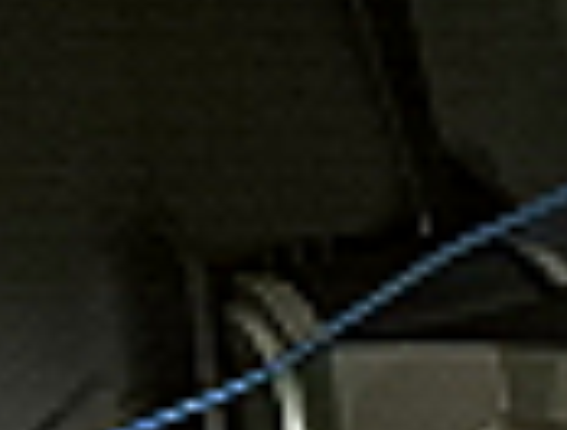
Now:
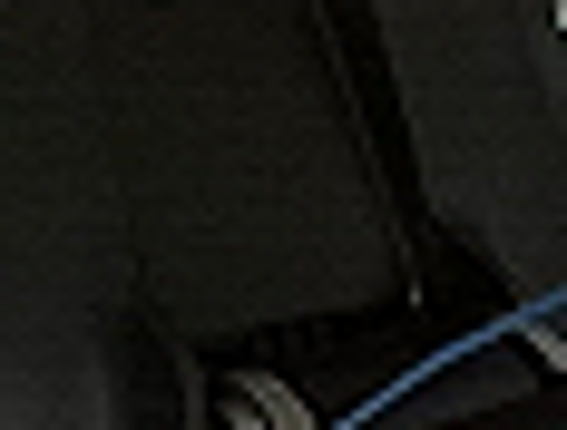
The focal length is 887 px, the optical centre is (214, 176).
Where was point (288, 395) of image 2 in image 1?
[291, 293]
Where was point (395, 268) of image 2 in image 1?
[404, 196]
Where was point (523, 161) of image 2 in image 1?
[533, 92]
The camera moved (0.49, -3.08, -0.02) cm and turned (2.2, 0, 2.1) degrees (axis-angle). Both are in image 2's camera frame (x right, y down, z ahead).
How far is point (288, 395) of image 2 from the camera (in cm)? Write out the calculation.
In image 1: (291, 293)
Lens distortion: small
Without the rotation = (291, 293) rotated by (-2.2, 0, -2.1) degrees = (296, 325)
Shift in y = 325 - 395 = -70 px
Pixels from centre = 325 - 176 = 149 px
Depth = (focal length × move down - pixels from centre × move ahead) / shift = (887 × (-3.08) - 149 × (-0.02)) / (-70) = (-2731.96 - (-2.98)) / (-70) = -2728.98 / (-70) = 39.0 cm
